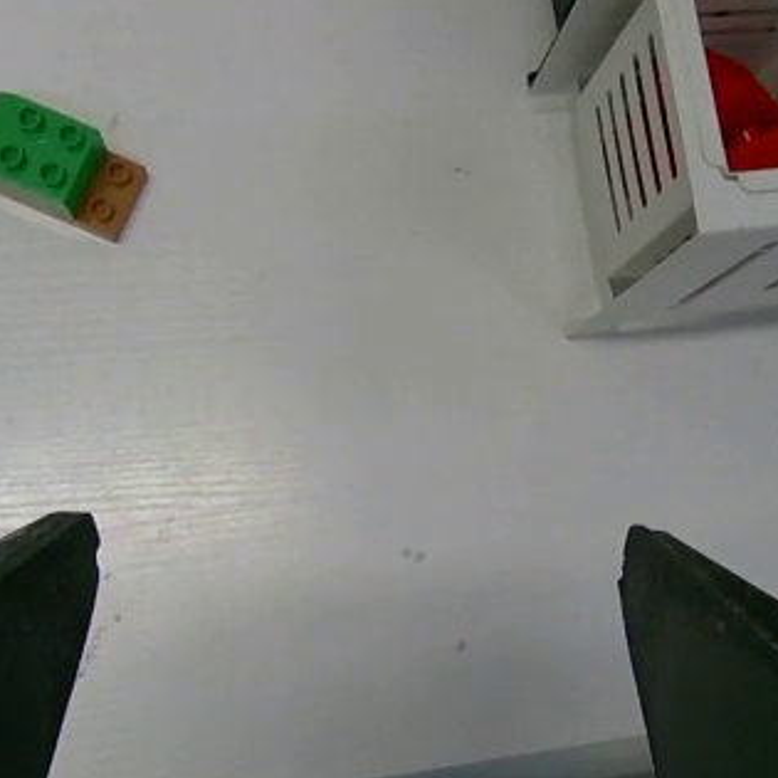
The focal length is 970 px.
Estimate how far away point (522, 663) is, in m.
0.38
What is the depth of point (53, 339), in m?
0.38
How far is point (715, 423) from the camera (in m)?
0.40
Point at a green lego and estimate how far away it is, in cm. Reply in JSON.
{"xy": [33, 154], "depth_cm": 35.5}
